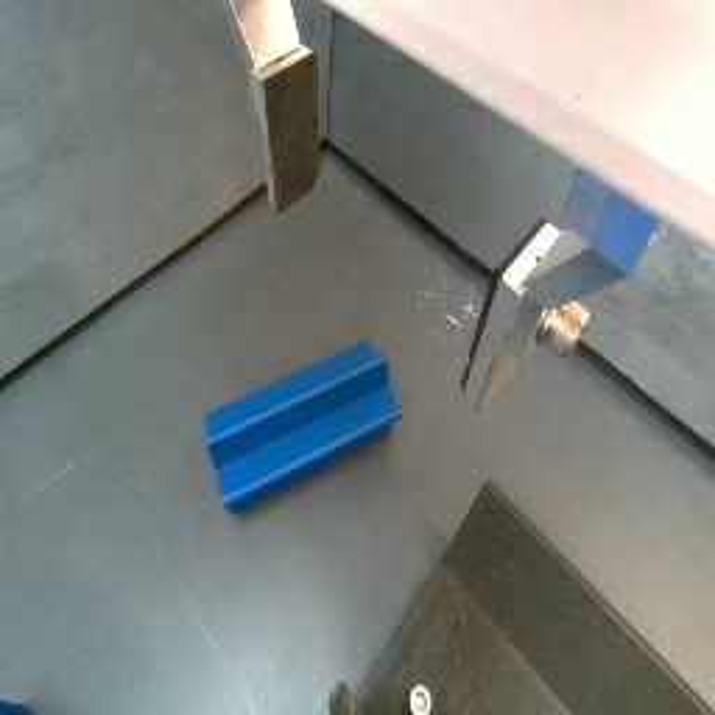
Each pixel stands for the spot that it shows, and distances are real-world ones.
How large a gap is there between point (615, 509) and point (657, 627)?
1.80 inches

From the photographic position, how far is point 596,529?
9.29 inches

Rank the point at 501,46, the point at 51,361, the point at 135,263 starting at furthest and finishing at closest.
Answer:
1. the point at 135,263
2. the point at 51,361
3. the point at 501,46

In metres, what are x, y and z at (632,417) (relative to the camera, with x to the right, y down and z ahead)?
(0.175, 0.026, 0.268)

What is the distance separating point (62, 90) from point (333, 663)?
0.309m

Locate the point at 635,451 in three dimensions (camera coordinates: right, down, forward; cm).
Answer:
(17.0, 4.0, 25.7)

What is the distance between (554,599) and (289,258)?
0.239 m

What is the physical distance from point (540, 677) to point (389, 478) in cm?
10.1

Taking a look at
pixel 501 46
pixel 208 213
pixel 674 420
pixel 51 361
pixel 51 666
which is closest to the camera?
pixel 501 46

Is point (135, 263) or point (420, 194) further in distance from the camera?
point (420, 194)

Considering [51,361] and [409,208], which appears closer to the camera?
[51,361]

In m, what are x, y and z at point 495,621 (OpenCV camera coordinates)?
(0.070, 0.094, 0.208)

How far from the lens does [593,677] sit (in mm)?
186

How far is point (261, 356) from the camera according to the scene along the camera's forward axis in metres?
0.290

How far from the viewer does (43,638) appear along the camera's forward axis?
213 mm

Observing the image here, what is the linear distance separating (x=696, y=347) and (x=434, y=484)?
0.541ft

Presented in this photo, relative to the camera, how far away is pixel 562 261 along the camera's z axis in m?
0.100

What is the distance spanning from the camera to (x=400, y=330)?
299mm

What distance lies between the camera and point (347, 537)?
0.771 feet

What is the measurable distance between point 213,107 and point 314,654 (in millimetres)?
294

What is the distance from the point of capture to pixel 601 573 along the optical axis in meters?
0.225

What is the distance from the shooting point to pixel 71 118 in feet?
0.936

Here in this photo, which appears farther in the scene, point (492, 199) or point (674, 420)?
point (492, 199)
